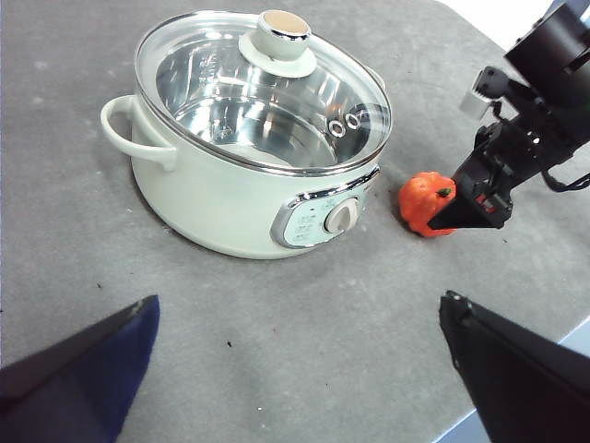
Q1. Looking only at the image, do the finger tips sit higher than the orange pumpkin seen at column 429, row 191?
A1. nope

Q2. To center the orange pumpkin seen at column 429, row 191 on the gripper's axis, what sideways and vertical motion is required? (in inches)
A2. right by 5.8 in / down by 2.5 in

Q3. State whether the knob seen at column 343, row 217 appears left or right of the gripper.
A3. right

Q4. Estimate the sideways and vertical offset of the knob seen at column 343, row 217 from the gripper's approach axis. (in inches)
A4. right by 1.5 in / down by 2.2 in

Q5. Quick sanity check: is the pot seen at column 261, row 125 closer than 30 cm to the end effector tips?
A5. nope

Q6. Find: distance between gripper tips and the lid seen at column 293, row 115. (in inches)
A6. 15.7 in

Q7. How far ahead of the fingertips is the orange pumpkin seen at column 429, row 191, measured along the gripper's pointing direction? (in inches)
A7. 13.7 in

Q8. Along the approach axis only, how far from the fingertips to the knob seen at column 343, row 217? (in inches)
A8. 9.5 in

